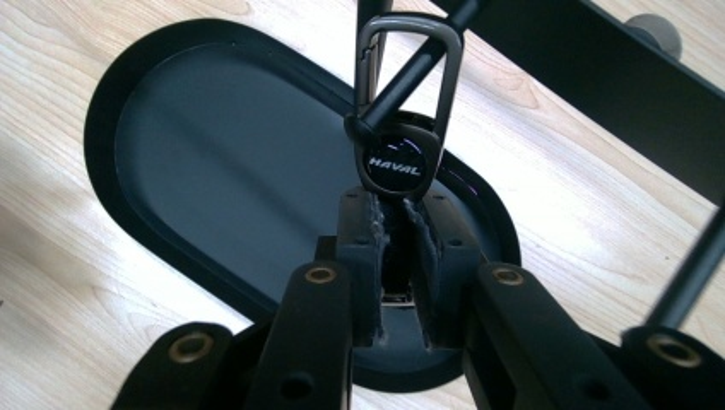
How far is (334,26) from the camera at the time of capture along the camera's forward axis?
268 millimetres

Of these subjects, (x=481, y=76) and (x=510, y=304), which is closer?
(x=510, y=304)

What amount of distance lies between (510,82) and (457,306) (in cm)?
24.0

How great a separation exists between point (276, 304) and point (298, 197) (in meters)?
0.075

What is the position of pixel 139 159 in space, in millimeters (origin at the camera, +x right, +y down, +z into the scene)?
(-154, -31, 256)

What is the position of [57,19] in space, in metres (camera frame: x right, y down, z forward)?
(-0.215, -0.131, 0.261)

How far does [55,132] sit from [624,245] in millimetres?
411

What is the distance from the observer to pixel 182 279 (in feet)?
0.831

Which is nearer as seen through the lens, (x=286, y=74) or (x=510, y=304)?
(x=510, y=304)

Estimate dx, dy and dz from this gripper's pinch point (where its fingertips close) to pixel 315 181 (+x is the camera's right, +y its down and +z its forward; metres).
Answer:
(-0.041, -0.022, 0.146)

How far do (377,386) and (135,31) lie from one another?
0.966ft

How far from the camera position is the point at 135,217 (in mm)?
252

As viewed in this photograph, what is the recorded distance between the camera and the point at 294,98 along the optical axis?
10.28 inches

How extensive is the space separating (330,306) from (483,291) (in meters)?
0.029

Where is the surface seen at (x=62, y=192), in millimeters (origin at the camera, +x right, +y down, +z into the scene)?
(-206, -9, 254)

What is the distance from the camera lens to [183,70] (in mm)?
260

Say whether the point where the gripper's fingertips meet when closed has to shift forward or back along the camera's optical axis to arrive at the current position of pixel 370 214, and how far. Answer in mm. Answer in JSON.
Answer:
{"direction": "back", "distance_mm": 21}

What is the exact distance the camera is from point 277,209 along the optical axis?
257 mm

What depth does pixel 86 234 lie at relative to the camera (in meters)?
0.253

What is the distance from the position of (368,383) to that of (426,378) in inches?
1.50

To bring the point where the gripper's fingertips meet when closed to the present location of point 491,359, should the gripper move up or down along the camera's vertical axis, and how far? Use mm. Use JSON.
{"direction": "down", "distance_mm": 22}

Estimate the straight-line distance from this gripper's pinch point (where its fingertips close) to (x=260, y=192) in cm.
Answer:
16.6

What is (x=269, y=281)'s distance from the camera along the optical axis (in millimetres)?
254

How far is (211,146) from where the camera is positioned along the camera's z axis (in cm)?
25.8
